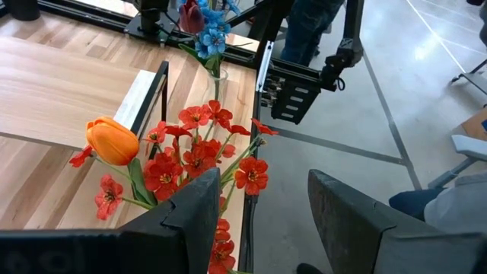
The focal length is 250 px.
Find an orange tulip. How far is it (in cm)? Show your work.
Pixel: (112, 141)
Endpoints: (100, 157), (121, 124)
Span in pixels = sqrt((121 - 100)^2 + (157 - 124)^2) = 39 px
Physical span: about 3.1 cm
Depth = focal length * physical span / span in pixels = 250 * 3.1 / 39 = 19.9 cm
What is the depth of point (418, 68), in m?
3.094
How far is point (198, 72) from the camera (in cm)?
73.7
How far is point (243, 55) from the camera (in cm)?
82.2
